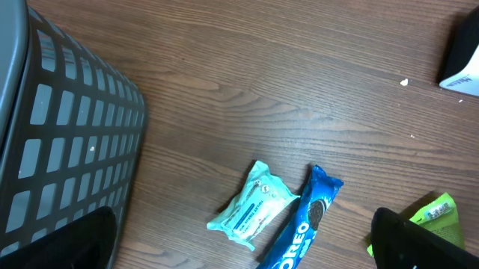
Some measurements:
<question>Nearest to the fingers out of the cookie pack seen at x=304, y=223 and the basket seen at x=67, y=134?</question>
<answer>It's the basket that's closer.</answer>
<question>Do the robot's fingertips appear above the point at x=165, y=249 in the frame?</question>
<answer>Yes.</answer>
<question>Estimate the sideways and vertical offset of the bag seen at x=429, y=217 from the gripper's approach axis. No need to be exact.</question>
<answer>Go 0.28m right and 0.19m down.</answer>
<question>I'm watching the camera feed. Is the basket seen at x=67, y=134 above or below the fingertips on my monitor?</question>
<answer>In the picture, the basket seen at x=67, y=134 is above the fingertips.</answer>
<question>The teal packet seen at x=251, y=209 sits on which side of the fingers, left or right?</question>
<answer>I'd say right.</answer>
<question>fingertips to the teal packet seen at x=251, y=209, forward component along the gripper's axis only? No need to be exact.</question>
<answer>Roughly 0.20m.</answer>
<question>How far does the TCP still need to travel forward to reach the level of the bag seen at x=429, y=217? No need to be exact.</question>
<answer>That'd be 0.20m.</answer>
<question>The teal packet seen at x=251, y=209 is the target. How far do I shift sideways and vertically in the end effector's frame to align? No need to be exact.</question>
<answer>Move 0.02m right and 0.18m down.</answer>
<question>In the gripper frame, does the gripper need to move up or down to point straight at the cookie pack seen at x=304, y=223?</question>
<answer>The gripper should go down.</answer>
